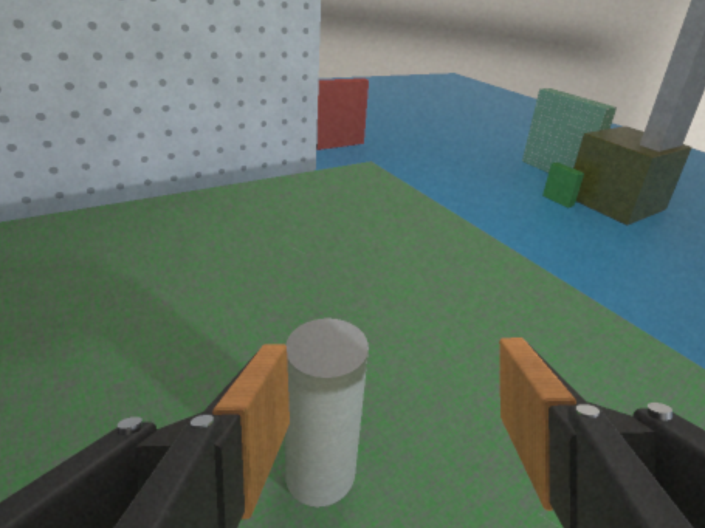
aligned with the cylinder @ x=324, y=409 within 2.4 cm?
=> no
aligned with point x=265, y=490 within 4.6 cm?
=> no
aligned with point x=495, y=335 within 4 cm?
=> no
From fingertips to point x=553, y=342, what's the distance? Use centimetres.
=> About 22 cm.
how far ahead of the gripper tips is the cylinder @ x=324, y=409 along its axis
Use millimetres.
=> The cylinder @ x=324, y=409: 35 mm.
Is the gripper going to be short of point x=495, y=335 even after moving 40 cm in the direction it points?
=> no
